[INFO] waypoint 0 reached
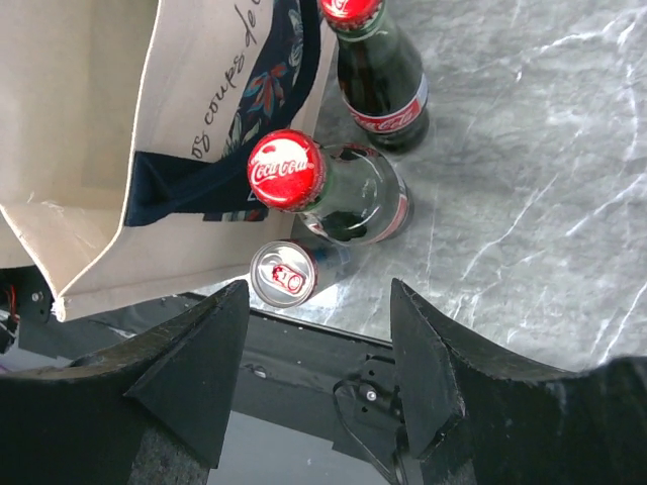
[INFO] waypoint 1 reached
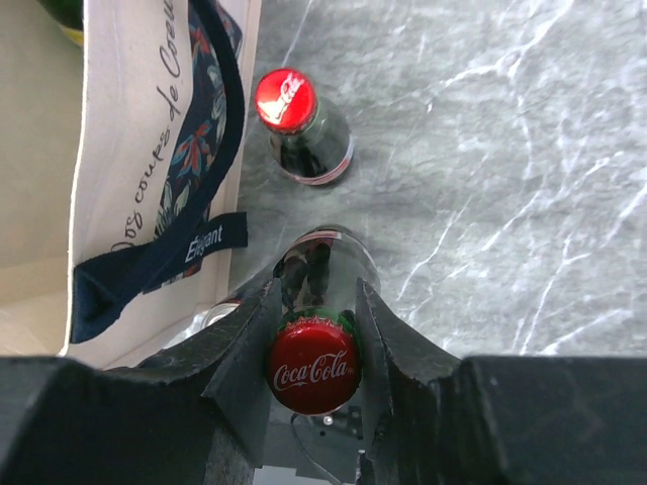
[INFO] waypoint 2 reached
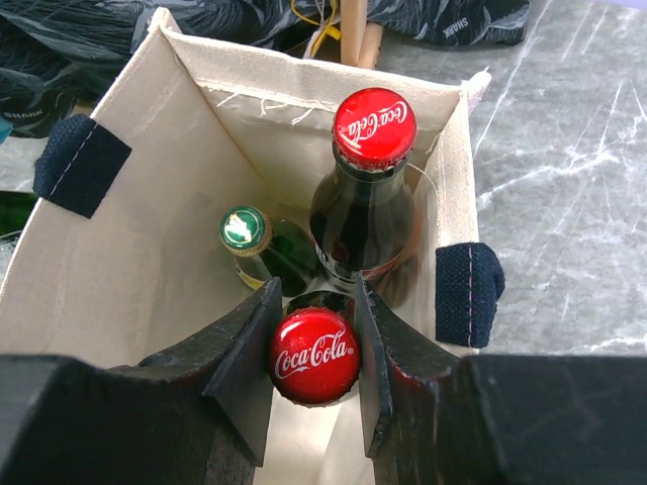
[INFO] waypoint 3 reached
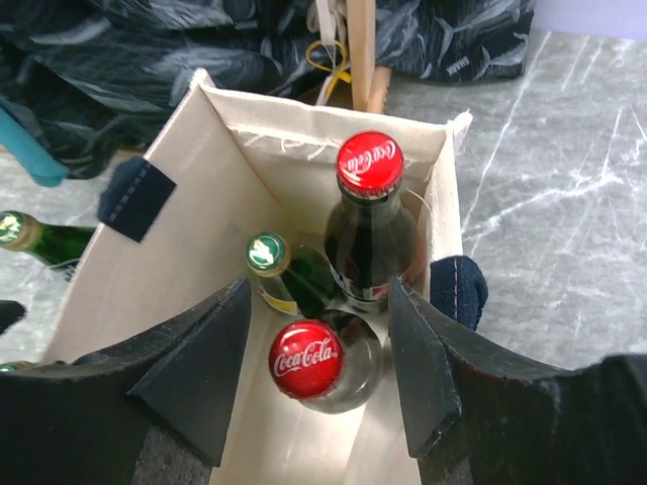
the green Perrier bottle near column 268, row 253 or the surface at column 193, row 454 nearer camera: The surface at column 193, row 454
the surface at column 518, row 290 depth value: 41.2 centimeters
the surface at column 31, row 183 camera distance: 50.5 centimeters
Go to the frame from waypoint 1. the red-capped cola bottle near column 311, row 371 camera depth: 11.3 centimeters
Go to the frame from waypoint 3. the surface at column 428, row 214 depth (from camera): 21.3 centimeters
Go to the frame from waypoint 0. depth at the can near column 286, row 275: 29.5 centimeters
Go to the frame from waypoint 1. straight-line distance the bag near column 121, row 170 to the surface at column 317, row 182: 12.8 centimeters
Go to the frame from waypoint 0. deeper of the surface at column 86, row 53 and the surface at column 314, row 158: The surface at column 86, row 53
